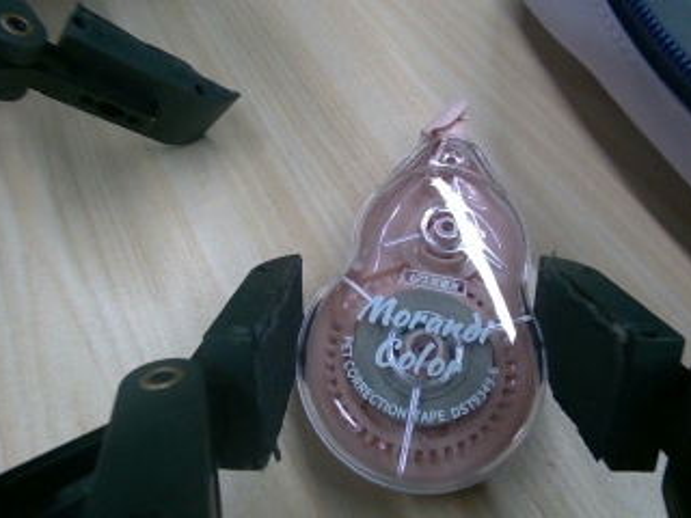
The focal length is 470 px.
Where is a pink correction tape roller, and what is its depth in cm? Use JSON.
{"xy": [422, 376], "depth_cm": 7.8}
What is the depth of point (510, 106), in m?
0.149
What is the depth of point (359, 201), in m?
0.133
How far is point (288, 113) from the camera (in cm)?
14.6
